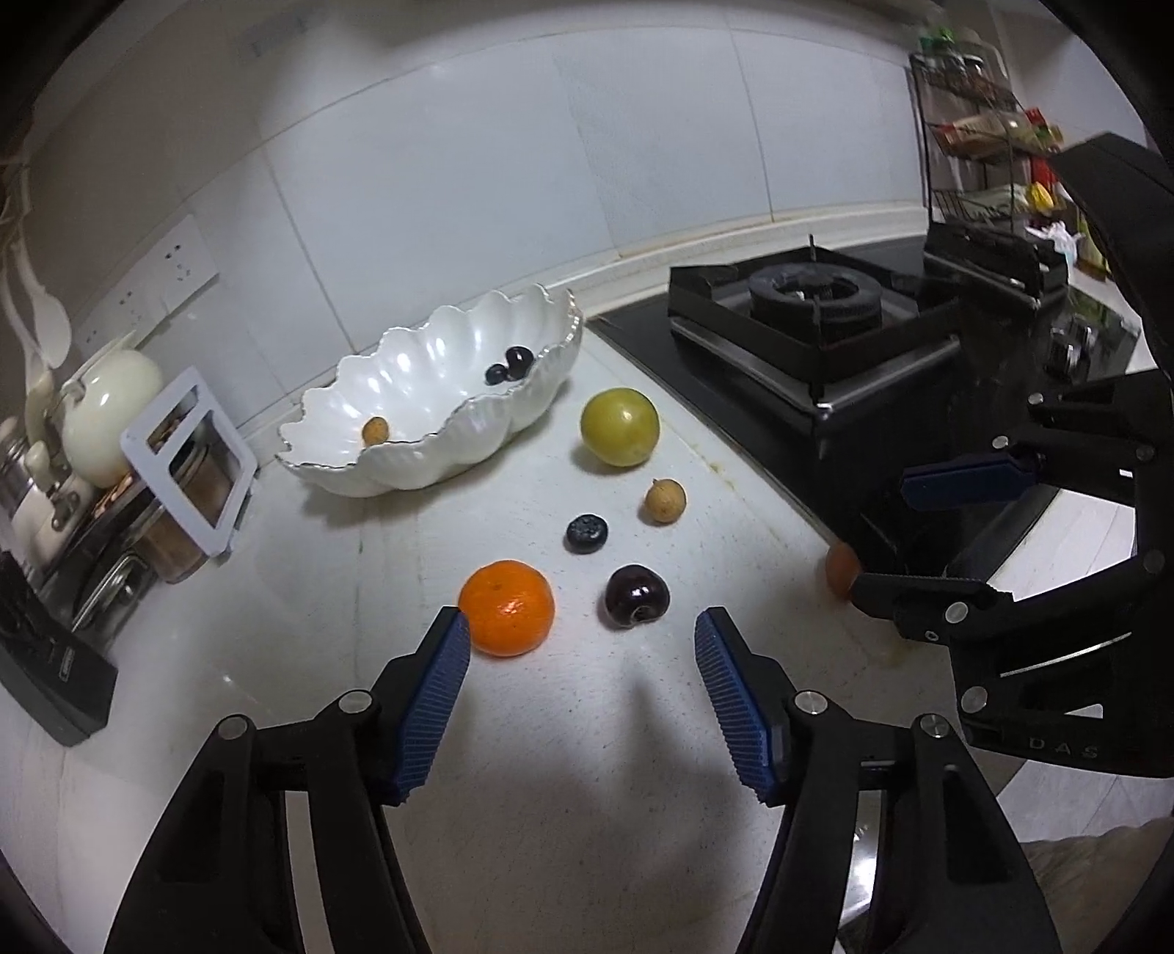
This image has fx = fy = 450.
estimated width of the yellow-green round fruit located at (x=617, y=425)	46 mm
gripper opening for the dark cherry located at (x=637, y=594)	28 mm
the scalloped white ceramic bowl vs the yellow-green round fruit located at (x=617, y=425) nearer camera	The yellow-green round fruit
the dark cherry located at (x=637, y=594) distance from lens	189 mm
